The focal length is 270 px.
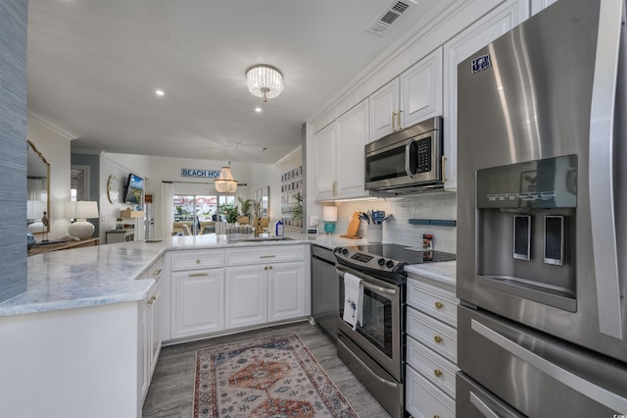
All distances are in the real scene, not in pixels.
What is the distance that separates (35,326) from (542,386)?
1638mm

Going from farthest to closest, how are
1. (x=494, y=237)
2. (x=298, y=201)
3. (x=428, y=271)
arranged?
(x=298, y=201), (x=428, y=271), (x=494, y=237)

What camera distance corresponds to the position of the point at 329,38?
203cm

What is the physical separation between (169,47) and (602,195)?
8.63ft

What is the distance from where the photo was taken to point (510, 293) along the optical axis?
34.1 inches

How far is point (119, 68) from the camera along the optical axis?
2.42m

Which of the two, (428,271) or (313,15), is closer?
(428,271)

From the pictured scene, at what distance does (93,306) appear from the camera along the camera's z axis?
1.00 meters

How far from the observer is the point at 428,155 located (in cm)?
177

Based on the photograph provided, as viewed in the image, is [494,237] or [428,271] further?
[428,271]

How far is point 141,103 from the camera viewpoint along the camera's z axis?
3180 millimetres

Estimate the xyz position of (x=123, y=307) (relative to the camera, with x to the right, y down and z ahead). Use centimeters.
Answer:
(-72, 38, 104)

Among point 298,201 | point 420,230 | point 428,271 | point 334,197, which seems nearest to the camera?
point 428,271

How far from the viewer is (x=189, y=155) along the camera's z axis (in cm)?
584

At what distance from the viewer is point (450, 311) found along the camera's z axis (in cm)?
130

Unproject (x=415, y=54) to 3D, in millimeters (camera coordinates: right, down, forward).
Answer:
(742, -1118, 1967)

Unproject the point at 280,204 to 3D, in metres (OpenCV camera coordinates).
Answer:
(-0.82, -0.11, 6.78)

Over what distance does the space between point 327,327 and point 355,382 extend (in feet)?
2.18

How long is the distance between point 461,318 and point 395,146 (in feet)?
4.36

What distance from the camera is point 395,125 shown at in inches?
84.3

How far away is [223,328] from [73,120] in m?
3.54

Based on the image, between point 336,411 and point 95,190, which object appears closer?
point 336,411

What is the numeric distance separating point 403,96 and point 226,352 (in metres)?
2.61
